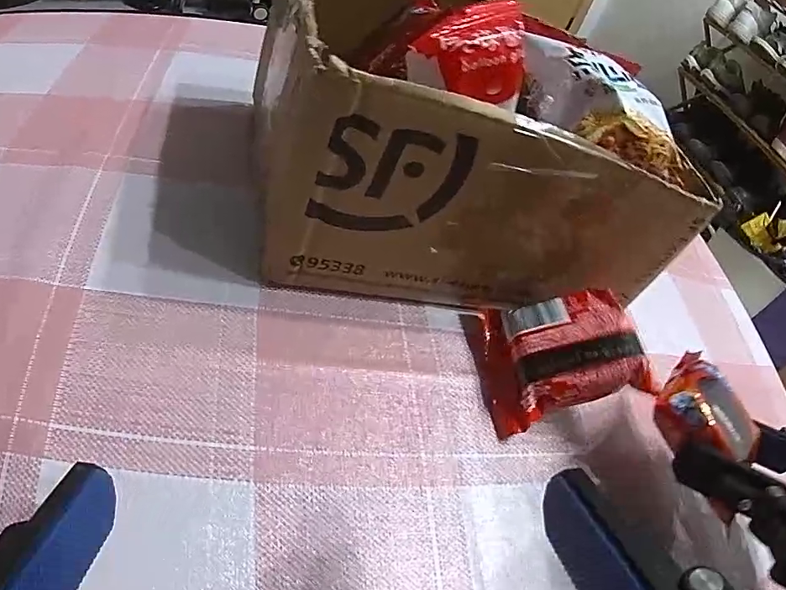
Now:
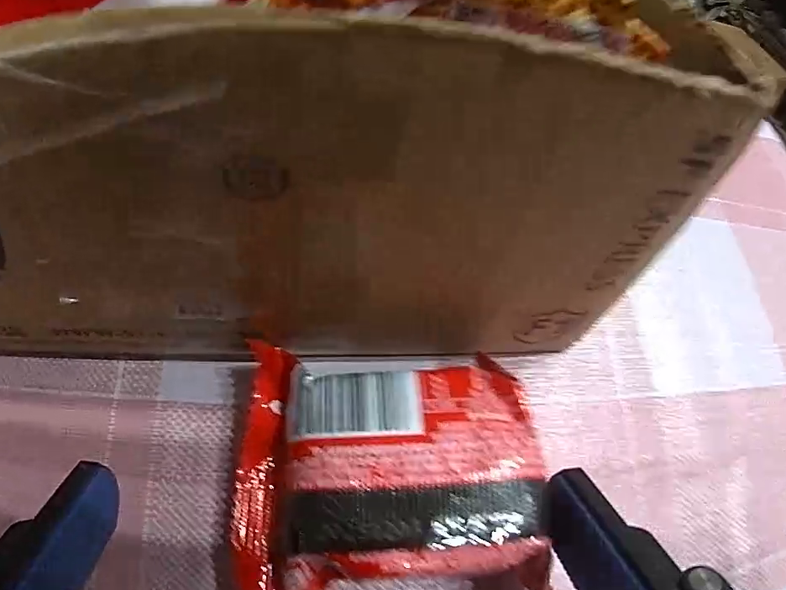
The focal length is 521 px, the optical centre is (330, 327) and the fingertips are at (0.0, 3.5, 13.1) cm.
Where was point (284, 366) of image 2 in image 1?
[492, 313]
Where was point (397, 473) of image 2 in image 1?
[563, 339]
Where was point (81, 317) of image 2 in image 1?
[419, 265]
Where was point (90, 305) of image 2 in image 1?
[436, 257]
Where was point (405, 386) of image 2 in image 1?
[556, 303]
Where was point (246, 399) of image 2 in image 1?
[477, 330]
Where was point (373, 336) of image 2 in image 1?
[534, 295]
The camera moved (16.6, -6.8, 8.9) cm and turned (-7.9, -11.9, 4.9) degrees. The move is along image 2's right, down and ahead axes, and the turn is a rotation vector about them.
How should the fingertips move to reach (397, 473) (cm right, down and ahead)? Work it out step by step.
In image 1: (563, 339)
Lens distortion: too large to triangulate
Estimated depth: about 12.4 cm
Right of the camera = (x - centre x) * depth / focal length = (397 - 330) * 12.4 / 521 = 1.6 cm
Down from the camera = (y - centre y) * depth / focal length = (473 - 327) * 12.4 / 521 = 3.5 cm
From the fingertips = (right, down, depth) - fingertips = (1.6, 3.5, 12.4) - (0.0, 3.5, 13.1) = (1.6, 0.0, -0.7) cm
Between the fingers? yes
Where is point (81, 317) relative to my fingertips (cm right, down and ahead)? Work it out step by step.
In image 1: (419, 265)
Lens distortion: noticeable, but triangulation still works here
Without the rotation = (419, 265) rotated by (7.9, 11.9, -4.9) degrees = (531, 171)
Parallax in x = 531 - 81 = 450 px
Pixels from centre = 531 - 330 = 201 px
Depth = (focal length * move right - pixels from centre * move ahead) / parallax = (521 * 16.6 - 201 * 8.9) / 450 = (8648.6 - 1788.9) / 450 = 6859.7 / 450 = 15.2 cm
Right of the camera: about -7.9 cm
Down from the camera: about -0.3 cm
From the fingertips = (right, down, depth) - fingertips = (-7.9, -0.3, 15.2) - (0.0, 3.5, 13.1) = (-7.9, -3.8, 2.1) cm
Between the fingers? no
